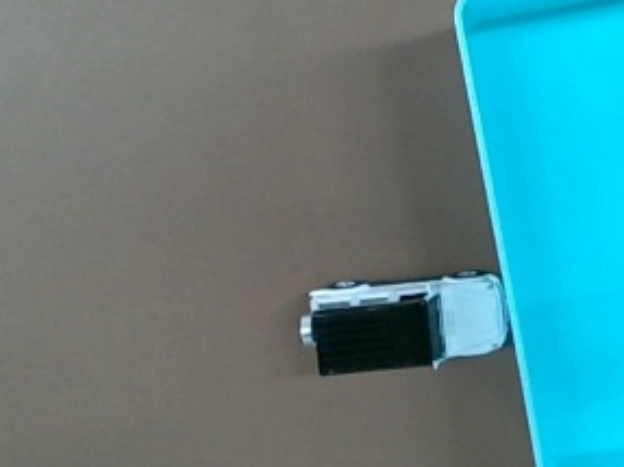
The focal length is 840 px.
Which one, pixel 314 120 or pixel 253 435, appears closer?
pixel 314 120

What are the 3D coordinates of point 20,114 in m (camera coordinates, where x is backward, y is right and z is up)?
(-0.570, -0.187, 0.078)

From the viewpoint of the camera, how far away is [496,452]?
0.568 m

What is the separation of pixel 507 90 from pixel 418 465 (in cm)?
26.2

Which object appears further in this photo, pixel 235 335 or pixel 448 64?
pixel 235 335

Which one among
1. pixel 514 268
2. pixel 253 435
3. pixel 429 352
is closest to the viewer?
pixel 429 352

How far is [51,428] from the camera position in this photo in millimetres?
605

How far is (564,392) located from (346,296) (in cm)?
16.5

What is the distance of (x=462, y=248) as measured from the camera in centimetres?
54.8

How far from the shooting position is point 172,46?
55.0 cm

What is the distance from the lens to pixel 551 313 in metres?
0.548

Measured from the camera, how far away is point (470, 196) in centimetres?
54.1

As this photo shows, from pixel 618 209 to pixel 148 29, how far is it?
1.063ft

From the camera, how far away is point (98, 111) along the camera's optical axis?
0.563 meters

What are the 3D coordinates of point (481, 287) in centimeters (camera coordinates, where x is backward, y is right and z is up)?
(-52.3, 10.7, -3.4)

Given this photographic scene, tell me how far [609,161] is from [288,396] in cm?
26.6

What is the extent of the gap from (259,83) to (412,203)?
12.4 cm

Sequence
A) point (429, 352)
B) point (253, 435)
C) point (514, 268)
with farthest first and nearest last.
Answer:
1. point (253, 435)
2. point (514, 268)
3. point (429, 352)

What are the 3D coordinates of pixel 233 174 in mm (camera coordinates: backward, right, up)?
(-559, -49, 38)

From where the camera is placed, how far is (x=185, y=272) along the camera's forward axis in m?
0.574

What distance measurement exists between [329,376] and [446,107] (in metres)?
0.197

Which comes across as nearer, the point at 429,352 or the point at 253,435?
the point at 429,352

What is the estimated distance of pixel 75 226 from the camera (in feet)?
1.898
